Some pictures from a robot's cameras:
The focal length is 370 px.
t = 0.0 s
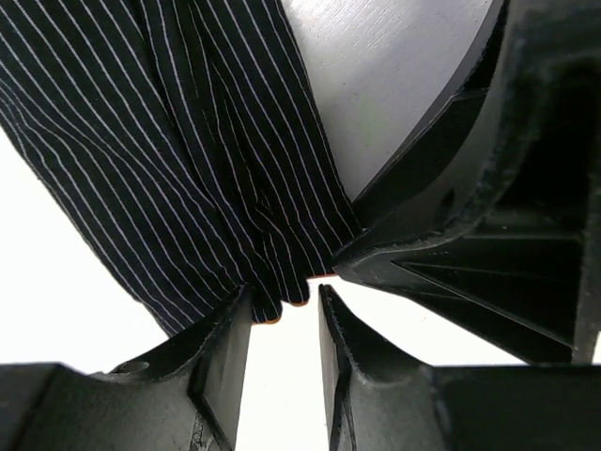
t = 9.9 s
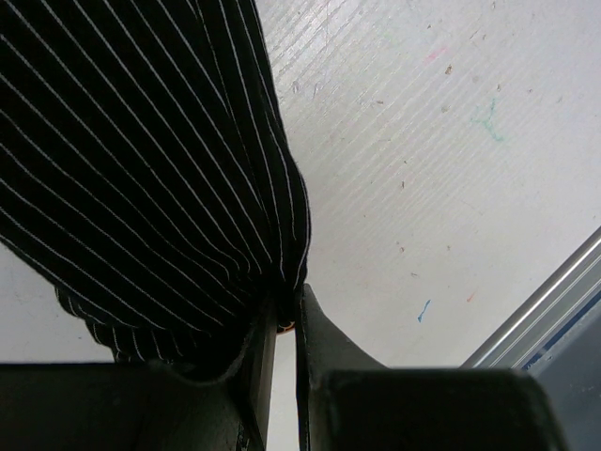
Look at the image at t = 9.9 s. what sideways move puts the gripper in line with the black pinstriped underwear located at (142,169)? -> left: 0.044 metres
